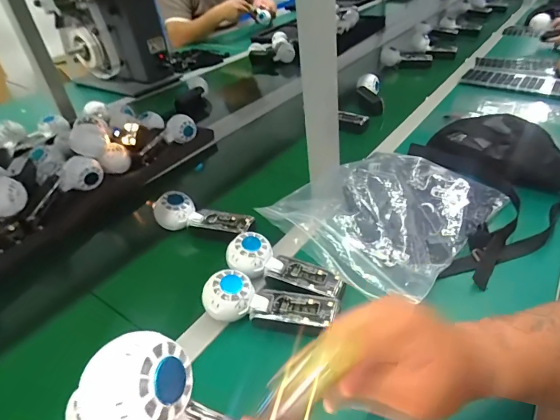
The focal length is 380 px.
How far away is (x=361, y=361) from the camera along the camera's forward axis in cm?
24.2

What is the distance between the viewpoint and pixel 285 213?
558 millimetres

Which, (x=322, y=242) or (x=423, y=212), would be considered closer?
(x=322, y=242)

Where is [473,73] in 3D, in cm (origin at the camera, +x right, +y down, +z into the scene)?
(58.8, -41.4, 109.9)

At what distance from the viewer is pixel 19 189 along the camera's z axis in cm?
65.5

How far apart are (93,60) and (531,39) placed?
61.12 inches

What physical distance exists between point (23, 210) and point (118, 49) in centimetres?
78.7

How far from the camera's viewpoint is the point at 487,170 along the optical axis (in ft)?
2.135

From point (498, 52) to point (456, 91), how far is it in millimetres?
396

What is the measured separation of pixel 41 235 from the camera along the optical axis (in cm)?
69.6

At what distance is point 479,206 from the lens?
60.0 centimetres

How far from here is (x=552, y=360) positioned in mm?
290

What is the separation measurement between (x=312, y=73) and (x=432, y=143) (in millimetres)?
319

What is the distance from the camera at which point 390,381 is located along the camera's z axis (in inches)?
9.53

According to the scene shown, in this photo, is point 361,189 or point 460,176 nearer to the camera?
point 361,189

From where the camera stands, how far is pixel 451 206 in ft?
1.983

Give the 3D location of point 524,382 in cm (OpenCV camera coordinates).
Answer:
(19.3, 13.7, 28.3)

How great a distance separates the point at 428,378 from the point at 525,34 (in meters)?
1.626

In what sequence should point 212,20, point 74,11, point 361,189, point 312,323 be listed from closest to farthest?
point 312,323
point 361,189
point 74,11
point 212,20

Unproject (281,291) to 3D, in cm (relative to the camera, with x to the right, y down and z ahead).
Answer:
(0.4, 10.6, 49.8)

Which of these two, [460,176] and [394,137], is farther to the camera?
[394,137]

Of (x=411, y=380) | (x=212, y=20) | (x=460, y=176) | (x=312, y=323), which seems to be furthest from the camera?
(x=212, y=20)

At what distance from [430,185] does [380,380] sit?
1.480 feet
